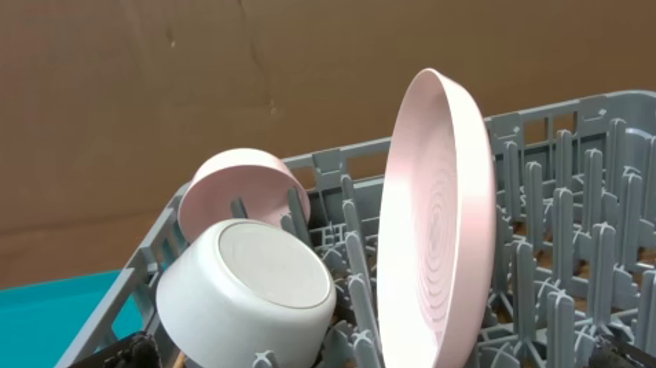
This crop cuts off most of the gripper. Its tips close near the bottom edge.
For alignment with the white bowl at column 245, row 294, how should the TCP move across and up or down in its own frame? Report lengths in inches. left 2.9, down 3.5
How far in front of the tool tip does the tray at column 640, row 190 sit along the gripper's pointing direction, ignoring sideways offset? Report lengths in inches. 11.1
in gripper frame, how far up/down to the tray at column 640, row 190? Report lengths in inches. down 3.4
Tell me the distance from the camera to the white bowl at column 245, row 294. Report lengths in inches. 10.1
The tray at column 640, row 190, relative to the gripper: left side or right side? right
